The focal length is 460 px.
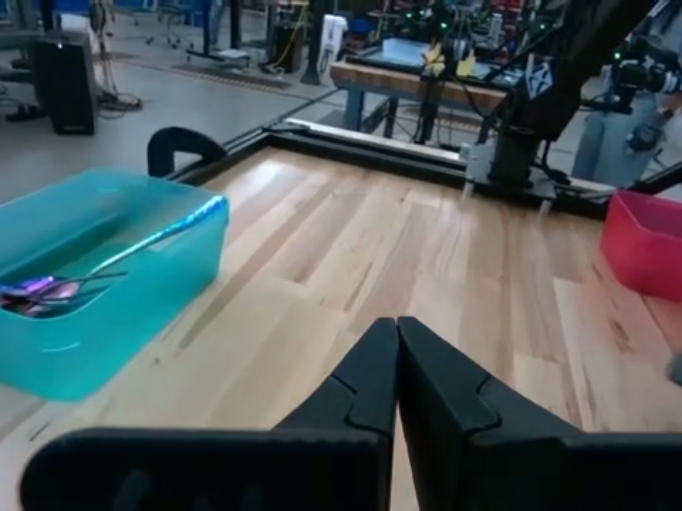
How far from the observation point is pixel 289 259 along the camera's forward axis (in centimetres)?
43.5

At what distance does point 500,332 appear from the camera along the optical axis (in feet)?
1.221

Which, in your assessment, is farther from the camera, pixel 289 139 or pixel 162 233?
pixel 289 139

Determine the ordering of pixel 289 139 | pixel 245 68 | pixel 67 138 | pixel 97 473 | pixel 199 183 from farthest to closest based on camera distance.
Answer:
pixel 245 68, pixel 67 138, pixel 289 139, pixel 199 183, pixel 97 473

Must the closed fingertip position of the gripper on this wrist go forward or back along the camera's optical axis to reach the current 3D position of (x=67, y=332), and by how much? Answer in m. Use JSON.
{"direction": "forward", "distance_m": 0.128}

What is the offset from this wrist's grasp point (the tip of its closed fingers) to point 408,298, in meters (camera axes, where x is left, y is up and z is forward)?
(-0.045, -0.018, 0.292)

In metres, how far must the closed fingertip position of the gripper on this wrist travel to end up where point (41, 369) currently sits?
0.225

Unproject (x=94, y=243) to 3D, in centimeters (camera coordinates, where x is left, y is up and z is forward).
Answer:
(21.1, 1.0, 40.1)

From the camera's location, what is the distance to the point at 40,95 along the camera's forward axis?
3149 millimetres

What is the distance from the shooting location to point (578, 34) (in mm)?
510

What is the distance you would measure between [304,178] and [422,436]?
565mm

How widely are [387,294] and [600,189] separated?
1.522ft

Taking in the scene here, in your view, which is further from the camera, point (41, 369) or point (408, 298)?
point (408, 298)

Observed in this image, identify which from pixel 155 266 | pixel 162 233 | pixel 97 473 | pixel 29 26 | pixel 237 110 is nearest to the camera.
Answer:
pixel 97 473

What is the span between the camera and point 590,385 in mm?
329

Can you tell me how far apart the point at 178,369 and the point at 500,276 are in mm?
311

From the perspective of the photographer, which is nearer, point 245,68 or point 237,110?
point 237,110

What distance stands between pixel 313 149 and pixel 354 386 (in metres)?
0.666

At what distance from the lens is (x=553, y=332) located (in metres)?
0.381

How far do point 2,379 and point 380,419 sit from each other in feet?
0.950

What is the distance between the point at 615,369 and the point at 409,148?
1.655ft

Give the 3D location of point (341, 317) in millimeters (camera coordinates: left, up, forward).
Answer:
(-1, -49, 367)

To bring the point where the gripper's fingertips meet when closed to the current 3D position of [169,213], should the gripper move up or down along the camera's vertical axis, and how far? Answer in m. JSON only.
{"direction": "up", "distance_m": 0.056}

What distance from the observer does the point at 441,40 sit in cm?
162.8

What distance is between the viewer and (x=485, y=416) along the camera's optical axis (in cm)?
6.1

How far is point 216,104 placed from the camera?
430.7cm

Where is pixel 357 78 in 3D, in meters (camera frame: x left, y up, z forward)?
(-0.061, 0.646, 1.683)
